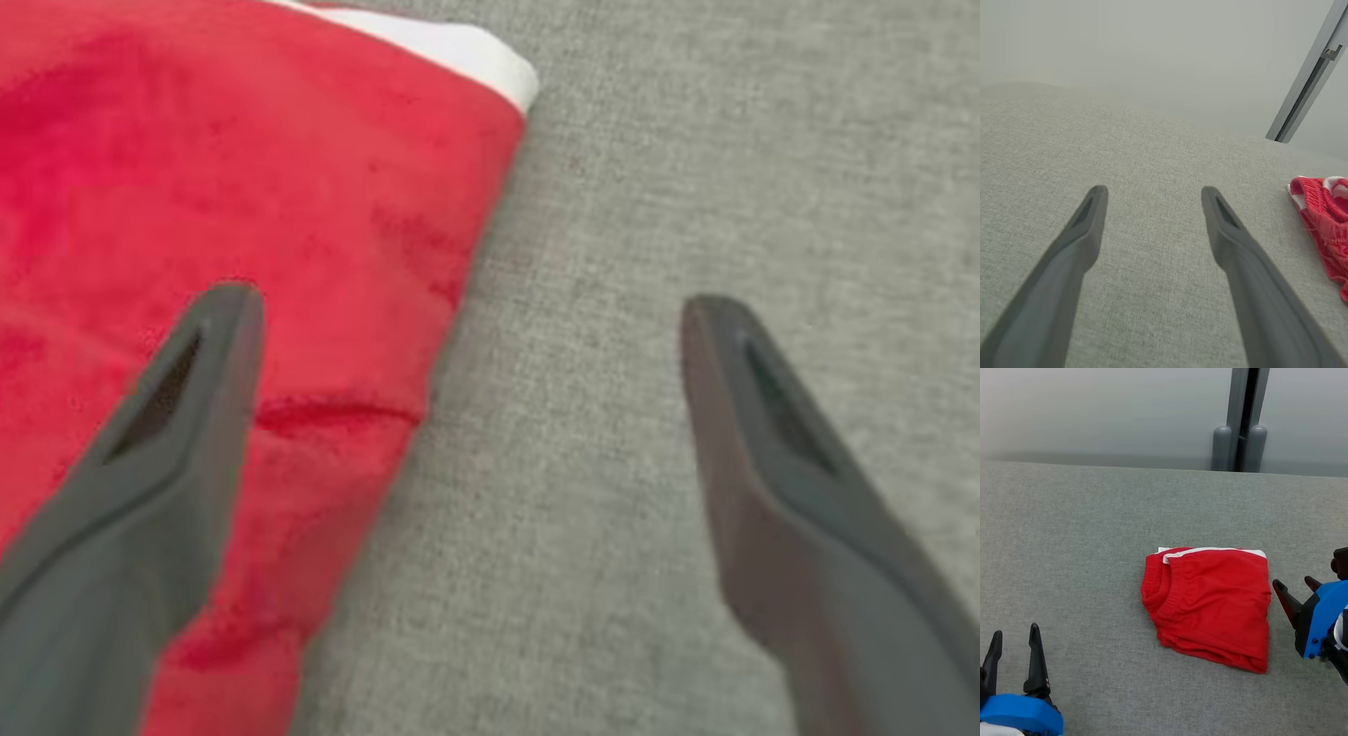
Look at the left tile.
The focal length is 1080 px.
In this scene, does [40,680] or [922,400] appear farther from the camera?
[922,400]

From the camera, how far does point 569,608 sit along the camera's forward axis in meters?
0.15

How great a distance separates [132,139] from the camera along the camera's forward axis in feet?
0.53

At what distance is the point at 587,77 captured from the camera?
19.3 centimetres

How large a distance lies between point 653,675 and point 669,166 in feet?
0.27

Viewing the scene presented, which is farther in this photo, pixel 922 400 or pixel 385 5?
pixel 385 5

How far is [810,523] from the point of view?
82 mm

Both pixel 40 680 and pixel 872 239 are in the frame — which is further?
pixel 872 239

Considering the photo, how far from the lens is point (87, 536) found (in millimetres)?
77

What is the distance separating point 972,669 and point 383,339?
0.311 feet

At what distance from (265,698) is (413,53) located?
0.324ft

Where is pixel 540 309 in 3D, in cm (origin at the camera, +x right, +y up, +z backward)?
(0.8, 1.0, -17.5)

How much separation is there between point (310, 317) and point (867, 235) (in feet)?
0.29

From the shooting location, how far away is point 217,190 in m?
0.16

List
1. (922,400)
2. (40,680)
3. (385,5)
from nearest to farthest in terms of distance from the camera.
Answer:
1. (40,680)
2. (922,400)
3. (385,5)

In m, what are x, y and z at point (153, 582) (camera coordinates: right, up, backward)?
(-0.025, -0.016, -0.081)

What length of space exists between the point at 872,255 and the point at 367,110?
0.08 metres

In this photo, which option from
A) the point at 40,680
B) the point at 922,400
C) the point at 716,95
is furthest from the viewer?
the point at 716,95

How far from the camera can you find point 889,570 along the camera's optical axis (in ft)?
0.26

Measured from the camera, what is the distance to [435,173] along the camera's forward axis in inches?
6.46

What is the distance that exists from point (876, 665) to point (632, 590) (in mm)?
83

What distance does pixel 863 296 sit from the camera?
167 millimetres

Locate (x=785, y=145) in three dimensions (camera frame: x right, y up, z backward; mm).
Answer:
(50, 39, -181)
